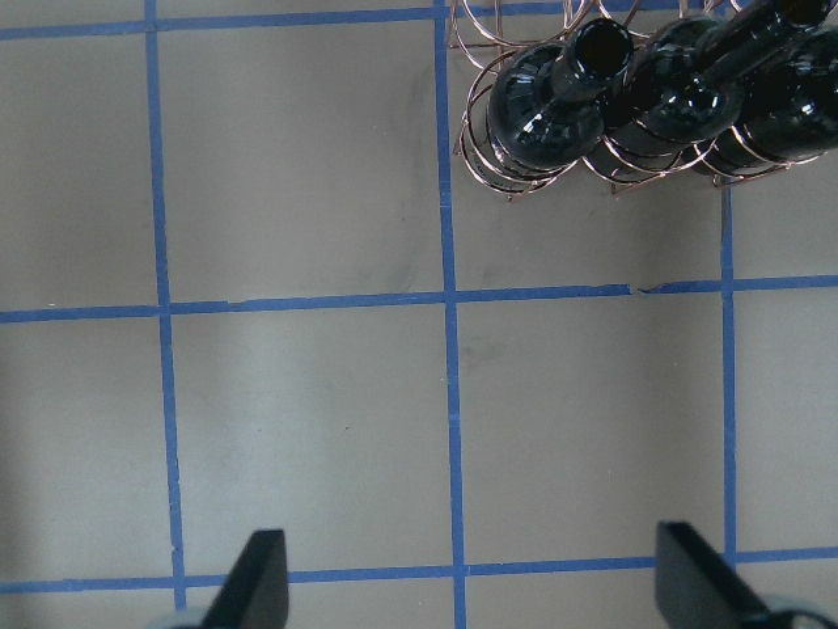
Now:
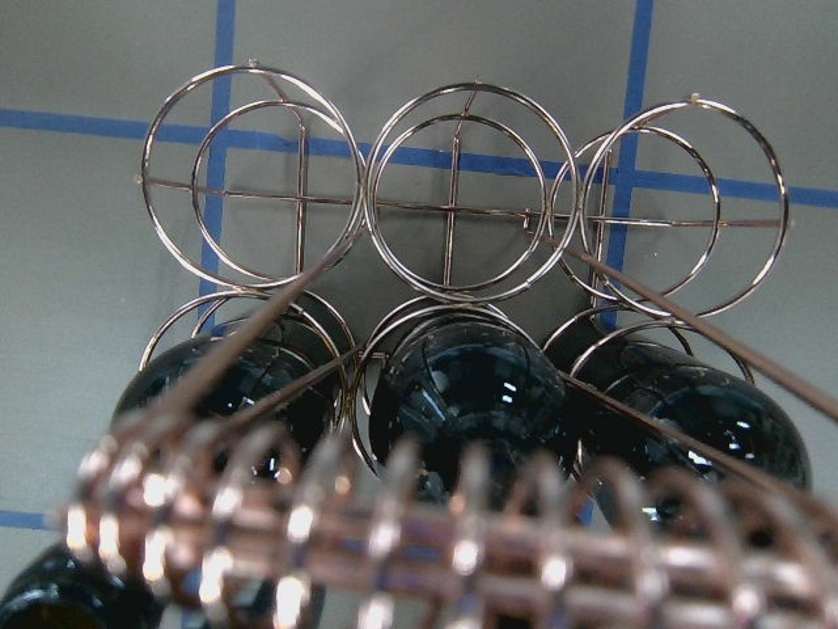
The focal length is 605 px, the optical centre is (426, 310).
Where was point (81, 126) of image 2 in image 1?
[345, 18]
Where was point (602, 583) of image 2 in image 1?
on the gripper
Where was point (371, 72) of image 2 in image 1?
out of view
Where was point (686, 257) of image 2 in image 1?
hidden
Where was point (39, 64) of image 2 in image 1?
out of view
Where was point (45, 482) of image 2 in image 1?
[341, 274]
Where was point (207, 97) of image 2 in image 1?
out of view
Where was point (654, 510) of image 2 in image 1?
[809, 105]
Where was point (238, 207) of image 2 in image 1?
[458, 58]
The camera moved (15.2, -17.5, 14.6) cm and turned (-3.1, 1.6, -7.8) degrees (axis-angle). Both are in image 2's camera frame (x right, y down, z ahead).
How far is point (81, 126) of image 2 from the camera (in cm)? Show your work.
Match in image 1: (345, 18)
Lens distortion: small
Corrected for the turn = (345, 18) rotated by (3.1, -1.6, 7.8) degrees = (369, -34)
Parallax in x = 369 − 81 = 288 px
Pixels from centre = 369 − 426 = -57 px
Depth = (focal length × move right − pixels from centre × move ahead) ÷ parallax = (605 × 15.2 − (-57) × 14.6) ÷ 288 = (9196 − (-832.2)) ÷ 288 = 10028.2 ÷ 288 = 34.8 cm
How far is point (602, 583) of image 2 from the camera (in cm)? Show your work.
Match in image 1: it moves with the camera, so can't triangulate
Estimated depth ≈ 11.3 cm
